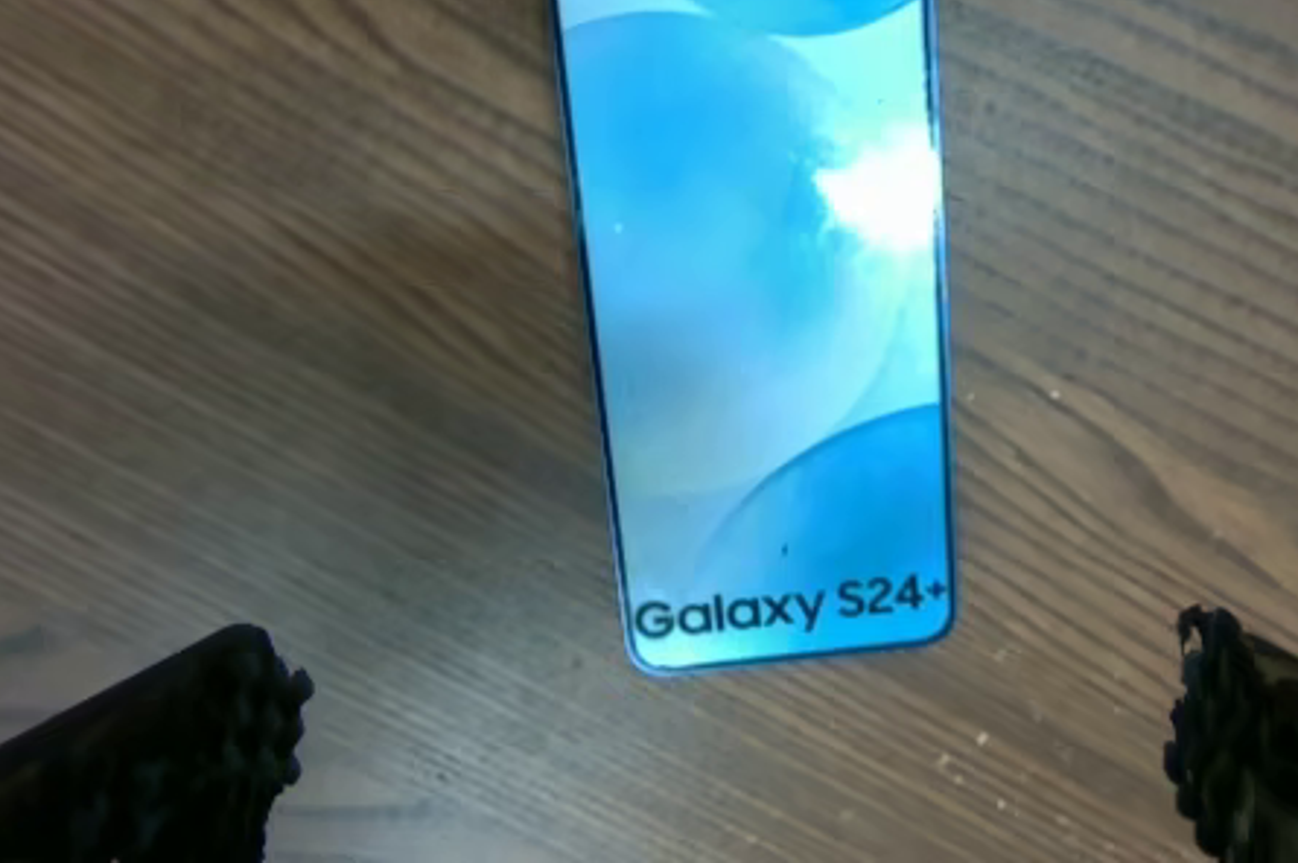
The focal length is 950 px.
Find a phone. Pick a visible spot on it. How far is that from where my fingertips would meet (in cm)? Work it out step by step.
Where the fingertips would meet: pixel (734, 676), depth ≈ 9.5 cm
Phone: pixel (745, 30), depth ≈ 18.6 cm
Forward = object depth − fingertip depth = 18.6 − 9.5 = 9.1 cm
Right of the fingertips ≈ 0.1 cm
Down from the fingertips ≈ -9.5 cm
Distance = √(forward² + right² + down²) = √(9.1² + 0.1² + (-9.5)²) = 13.2 cm
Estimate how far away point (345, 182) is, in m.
0.195
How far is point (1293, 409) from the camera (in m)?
0.220
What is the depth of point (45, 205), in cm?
19.1
